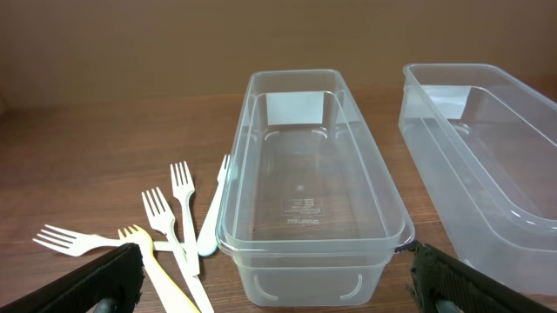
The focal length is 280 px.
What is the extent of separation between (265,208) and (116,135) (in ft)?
1.075

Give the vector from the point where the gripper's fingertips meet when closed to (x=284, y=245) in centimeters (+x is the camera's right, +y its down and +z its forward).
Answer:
(0.4, 2.7, 9.7)

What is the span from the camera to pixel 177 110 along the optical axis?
0.557 m

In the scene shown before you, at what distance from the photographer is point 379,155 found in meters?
0.252

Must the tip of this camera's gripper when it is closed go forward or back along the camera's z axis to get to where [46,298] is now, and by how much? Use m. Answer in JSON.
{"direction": "back", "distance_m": 0.036}

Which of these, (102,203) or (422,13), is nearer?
(102,203)

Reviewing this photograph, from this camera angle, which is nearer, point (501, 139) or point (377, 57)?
point (501, 139)

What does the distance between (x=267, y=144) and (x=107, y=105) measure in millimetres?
388

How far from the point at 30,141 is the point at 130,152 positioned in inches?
8.14

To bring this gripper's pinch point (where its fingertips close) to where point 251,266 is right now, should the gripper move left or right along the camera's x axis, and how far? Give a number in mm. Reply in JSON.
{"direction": "left", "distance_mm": 20}

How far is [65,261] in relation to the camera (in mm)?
289

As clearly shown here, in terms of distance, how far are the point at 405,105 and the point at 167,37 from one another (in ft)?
1.486

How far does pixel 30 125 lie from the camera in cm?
53.9

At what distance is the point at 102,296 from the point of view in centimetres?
7.5

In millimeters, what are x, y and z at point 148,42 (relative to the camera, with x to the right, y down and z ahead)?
(-258, -225, 550)

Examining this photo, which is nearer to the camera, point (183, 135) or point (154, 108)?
point (183, 135)

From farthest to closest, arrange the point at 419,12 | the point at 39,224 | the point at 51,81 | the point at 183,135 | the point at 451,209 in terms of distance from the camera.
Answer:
the point at 51,81 → the point at 419,12 → the point at 183,135 → the point at 39,224 → the point at 451,209

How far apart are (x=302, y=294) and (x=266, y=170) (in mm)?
189

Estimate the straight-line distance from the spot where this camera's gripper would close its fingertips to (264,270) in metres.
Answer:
0.127

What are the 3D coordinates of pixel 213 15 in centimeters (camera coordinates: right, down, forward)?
(-12.4, -26.7, 52.9)

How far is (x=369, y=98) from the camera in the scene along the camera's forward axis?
22.28 inches

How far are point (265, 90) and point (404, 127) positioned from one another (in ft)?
0.732

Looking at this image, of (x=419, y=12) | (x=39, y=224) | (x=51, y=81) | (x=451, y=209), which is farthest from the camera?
(x=51, y=81)

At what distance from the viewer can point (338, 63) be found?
1.954 ft

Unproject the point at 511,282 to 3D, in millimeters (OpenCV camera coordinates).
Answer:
(195, 106, 236)

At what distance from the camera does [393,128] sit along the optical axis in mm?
469

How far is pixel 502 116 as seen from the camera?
386 millimetres
